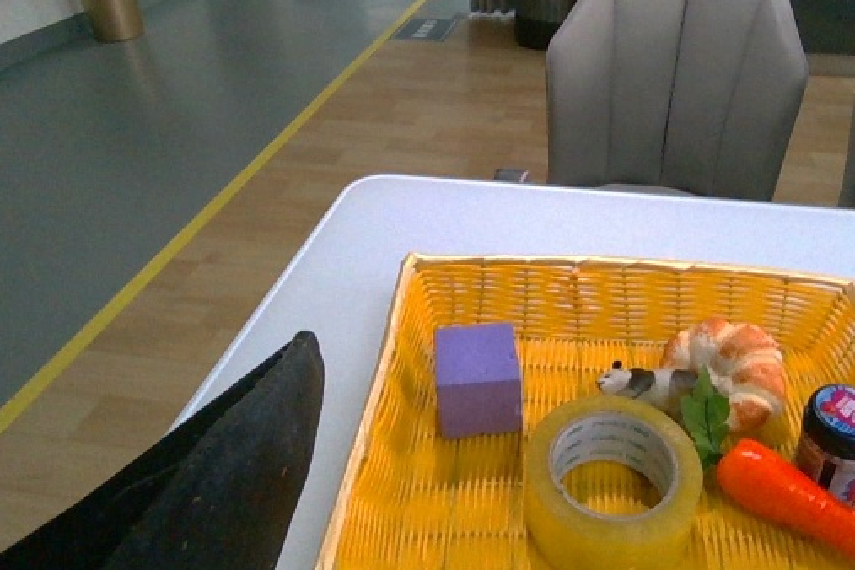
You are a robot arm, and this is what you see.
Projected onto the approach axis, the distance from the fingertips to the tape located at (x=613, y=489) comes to 228 millimetres.
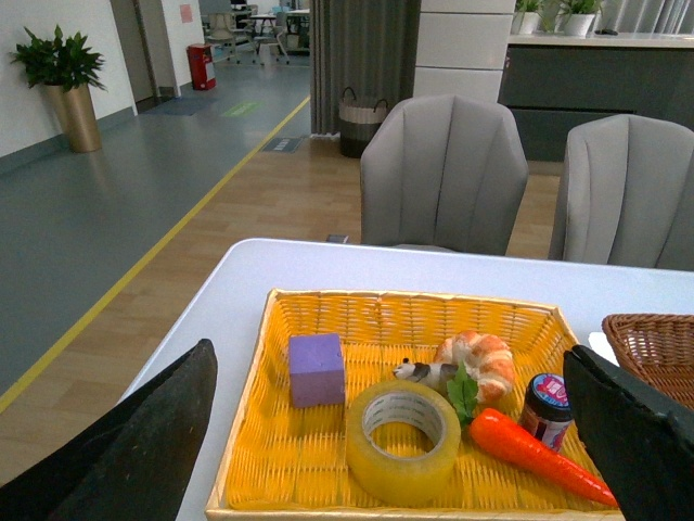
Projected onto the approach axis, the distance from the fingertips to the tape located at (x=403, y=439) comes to 232 millimetres.
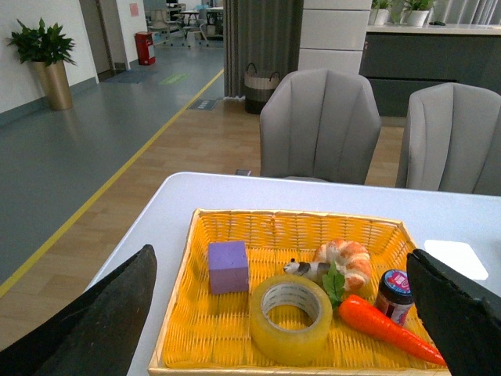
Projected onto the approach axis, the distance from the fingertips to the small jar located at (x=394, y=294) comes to 208 millimetres.
